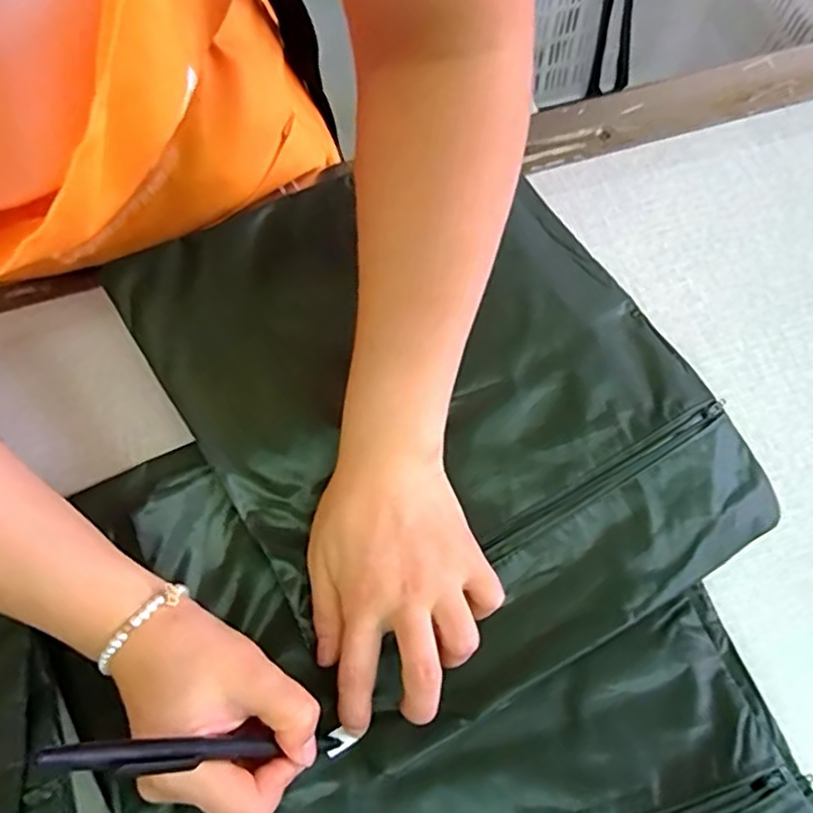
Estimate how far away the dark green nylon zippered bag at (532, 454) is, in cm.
37.6
